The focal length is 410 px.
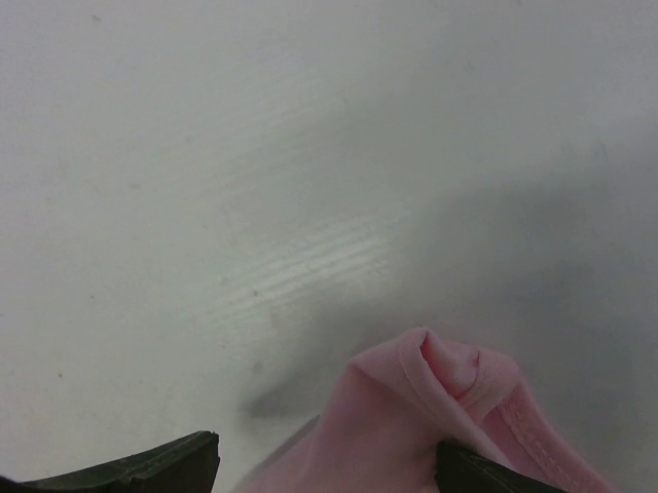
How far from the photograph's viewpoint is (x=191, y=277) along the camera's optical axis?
159mm

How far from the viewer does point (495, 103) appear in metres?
0.125

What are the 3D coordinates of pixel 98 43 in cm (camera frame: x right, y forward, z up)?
(-8.6, 15.1, 7.6)

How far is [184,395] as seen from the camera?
169 mm

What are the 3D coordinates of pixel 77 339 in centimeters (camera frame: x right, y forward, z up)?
(-11.0, 17.6, -4.2)

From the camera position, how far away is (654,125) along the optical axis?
0.385 feet

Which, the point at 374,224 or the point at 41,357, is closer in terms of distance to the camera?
the point at 374,224

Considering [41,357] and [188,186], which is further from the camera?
[41,357]

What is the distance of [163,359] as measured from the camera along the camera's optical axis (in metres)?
0.168

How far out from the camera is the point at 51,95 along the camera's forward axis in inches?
6.24

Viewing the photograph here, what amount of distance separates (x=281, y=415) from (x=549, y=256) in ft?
0.377

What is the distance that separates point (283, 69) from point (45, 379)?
174 mm

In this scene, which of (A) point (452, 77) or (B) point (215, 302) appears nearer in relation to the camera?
(A) point (452, 77)

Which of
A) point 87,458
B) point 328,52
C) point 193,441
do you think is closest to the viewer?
point 193,441

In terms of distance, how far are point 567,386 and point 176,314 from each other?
0.479ft

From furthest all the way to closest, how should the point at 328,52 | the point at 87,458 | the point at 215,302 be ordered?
the point at 87,458 → the point at 215,302 → the point at 328,52

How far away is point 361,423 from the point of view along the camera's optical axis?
0.403ft

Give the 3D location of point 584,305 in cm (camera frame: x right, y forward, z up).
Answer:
(8.3, 13.0, -2.0)

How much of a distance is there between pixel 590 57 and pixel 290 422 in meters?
0.162

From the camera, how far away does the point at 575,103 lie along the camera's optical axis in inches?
4.75

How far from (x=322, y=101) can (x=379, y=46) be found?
2.5 centimetres

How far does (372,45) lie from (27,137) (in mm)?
143

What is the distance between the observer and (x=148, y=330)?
0.168 m
